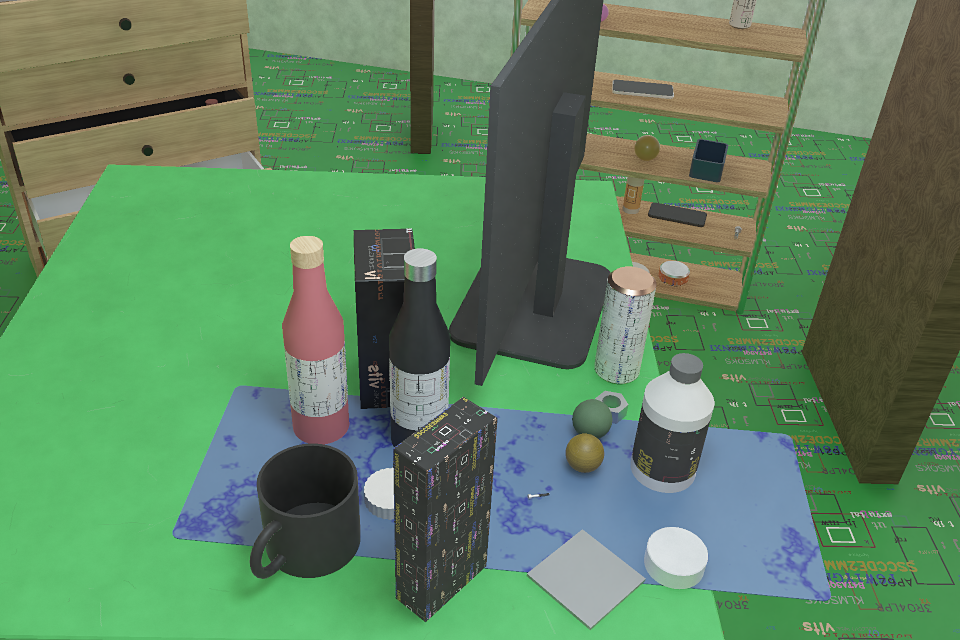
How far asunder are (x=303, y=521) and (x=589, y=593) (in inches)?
10.43

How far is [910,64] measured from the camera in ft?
6.348

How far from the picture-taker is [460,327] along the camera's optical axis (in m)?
1.146

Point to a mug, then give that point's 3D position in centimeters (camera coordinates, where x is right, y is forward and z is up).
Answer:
[307,492], at (-16.7, 91.4, -16.7)

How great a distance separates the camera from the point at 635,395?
1.077m

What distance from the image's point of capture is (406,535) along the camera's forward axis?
0.778m

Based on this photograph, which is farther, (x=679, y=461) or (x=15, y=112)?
(x=15, y=112)

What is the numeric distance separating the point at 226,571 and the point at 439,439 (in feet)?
0.892

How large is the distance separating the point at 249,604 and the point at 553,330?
1.611 ft

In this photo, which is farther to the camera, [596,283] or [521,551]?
[596,283]

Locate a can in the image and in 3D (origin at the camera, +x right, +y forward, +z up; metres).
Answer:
(624, 324), at (0.158, 1.033, -0.005)

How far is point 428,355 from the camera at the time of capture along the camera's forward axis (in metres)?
0.900

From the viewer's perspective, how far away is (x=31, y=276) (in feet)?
8.551

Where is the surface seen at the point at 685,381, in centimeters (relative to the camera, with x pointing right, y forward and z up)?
(19.4, 89.3, -5.8)

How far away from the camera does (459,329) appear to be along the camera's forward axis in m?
1.142

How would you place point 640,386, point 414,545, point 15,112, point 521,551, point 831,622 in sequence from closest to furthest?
point 414,545
point 521,551
point 640,386
point 831,622
point 15,112

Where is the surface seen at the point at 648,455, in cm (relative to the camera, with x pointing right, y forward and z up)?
(16.8, 94.2, -13.5)

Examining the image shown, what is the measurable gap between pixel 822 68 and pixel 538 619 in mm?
3063

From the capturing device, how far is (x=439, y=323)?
90.1 centimetres
